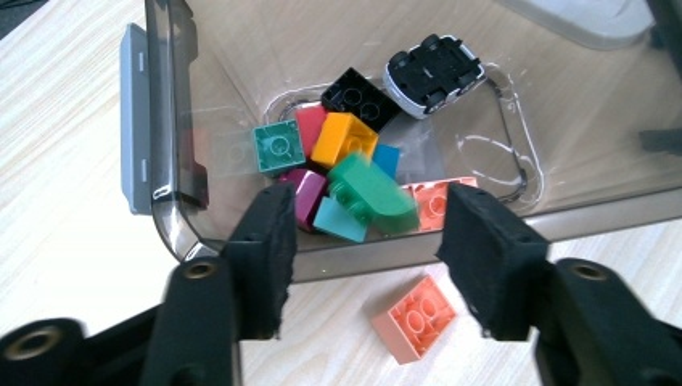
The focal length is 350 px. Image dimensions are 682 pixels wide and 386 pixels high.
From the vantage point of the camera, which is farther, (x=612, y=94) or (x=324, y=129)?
(x=612, y=94)

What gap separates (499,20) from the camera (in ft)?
0.942

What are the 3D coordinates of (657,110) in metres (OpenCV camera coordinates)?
(0.244, -0.064, 0.268)

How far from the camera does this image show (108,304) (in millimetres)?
237

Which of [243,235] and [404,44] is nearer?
[243,235]

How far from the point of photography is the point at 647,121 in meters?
0.265

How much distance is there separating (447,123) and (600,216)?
0.520 ft

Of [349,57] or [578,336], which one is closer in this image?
[578,336]

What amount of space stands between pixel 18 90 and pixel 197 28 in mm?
217

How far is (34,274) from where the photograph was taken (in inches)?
9.52

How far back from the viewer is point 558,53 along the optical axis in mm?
280

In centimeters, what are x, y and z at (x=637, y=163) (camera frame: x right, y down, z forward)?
(22.1, -2.2, 25.7)

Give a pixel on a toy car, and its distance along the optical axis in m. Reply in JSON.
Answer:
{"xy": [435, 74], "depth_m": 0.224}

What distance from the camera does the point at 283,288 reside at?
86mm

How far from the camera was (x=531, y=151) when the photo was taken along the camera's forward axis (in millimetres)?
260

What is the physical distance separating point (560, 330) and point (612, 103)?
282mm

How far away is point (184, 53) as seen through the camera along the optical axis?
149 mm

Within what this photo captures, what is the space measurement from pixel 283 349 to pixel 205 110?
15.9cm
